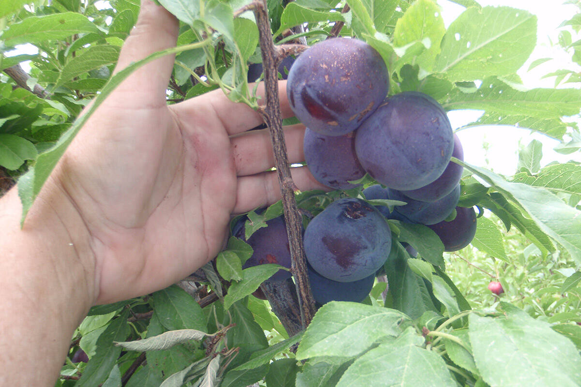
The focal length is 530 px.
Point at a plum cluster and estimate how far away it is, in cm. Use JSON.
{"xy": [357, 151], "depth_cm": 33.1}
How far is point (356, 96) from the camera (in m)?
0.303
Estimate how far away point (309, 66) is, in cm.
30.7
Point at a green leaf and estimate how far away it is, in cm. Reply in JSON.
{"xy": [60, 148], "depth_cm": 25.8}
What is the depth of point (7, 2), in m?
0.414
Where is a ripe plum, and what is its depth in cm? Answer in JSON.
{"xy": [336, 85], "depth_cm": 30.2}
